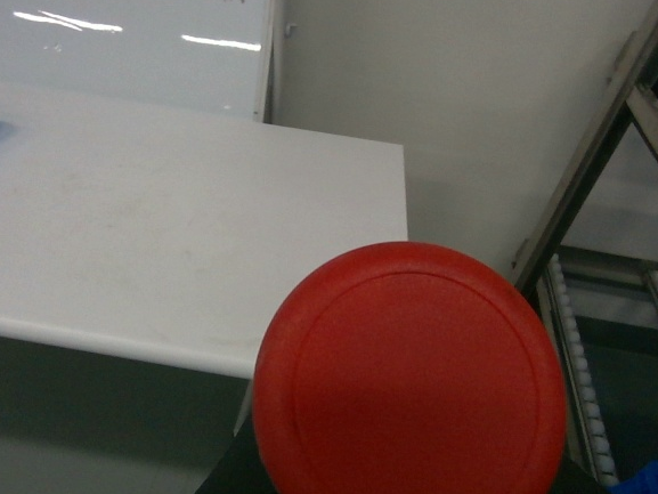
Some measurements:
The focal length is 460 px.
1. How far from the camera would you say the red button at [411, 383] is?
around 6.4cm
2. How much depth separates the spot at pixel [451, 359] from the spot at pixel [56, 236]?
around 43.1cm
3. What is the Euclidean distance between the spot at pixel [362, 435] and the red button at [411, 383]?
around 1.0cm
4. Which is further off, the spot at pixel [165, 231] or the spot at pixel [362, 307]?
the spot at pixel [165, 231]
